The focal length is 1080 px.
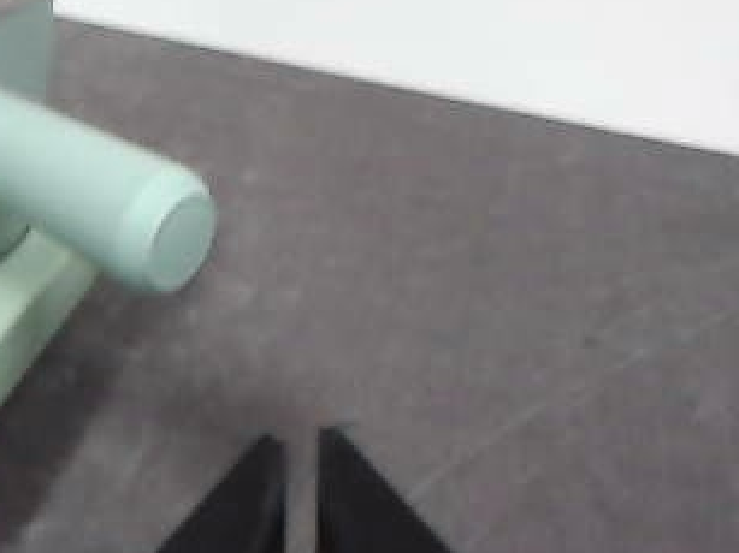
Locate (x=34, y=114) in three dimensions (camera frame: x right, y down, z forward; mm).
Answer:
(-86, -42, 274)

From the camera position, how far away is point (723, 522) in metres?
0.38

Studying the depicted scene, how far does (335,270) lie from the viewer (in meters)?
0.48

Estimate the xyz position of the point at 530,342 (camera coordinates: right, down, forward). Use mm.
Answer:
(67, 27, 461)

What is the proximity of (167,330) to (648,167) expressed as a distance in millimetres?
372

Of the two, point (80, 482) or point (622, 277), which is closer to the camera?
point (80, 482)

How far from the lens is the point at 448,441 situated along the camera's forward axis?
0.39 m

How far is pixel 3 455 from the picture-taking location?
1.102 feet

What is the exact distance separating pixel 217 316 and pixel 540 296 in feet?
0.51

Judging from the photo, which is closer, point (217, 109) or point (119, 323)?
point (119, 323)

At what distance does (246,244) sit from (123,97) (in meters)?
0.18

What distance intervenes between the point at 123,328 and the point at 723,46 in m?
0.46

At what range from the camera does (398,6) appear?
70.3 cm

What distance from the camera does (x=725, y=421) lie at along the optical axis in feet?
1.44

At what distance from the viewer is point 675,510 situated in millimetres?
383

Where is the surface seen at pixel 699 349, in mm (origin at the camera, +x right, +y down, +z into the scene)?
(142, 31, 486)

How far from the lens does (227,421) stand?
1.225 feet

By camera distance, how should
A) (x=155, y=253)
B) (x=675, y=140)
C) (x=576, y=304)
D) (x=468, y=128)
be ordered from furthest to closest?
1. (x=675, y=140)
2. (x=468, y=128)
3. (x=576, y=304)
4. (x=155, y=253)

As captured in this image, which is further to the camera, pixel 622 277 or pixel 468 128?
pixel 468 128

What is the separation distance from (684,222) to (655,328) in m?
0.14

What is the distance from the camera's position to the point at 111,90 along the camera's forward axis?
62.0 cm

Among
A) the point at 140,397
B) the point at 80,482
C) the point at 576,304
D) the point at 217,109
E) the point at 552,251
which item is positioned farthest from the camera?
the point at 217,109

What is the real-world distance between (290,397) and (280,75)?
0.36 m
